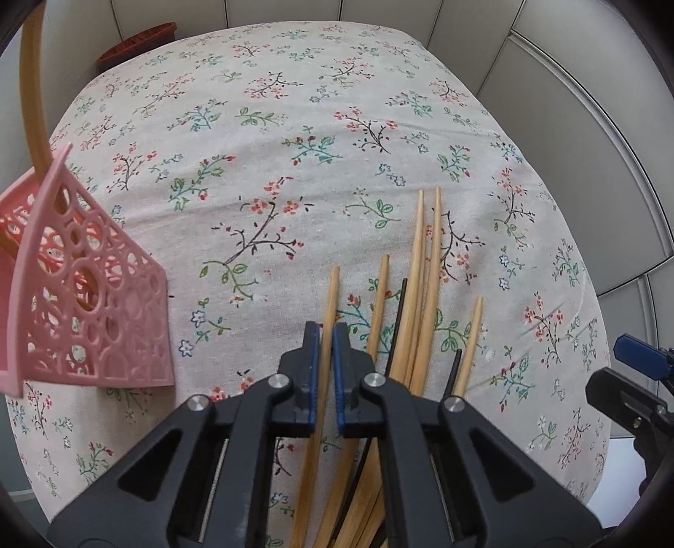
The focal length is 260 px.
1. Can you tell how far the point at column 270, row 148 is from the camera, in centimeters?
approximately 16.9 cm
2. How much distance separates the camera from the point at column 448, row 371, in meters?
approximately 0.122 m
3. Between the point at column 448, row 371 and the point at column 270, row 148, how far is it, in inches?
approximately 7.2 in
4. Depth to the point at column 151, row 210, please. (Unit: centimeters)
approximately 14.4 cm
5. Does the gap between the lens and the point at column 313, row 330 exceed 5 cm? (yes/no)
yes
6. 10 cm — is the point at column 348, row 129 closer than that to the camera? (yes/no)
no
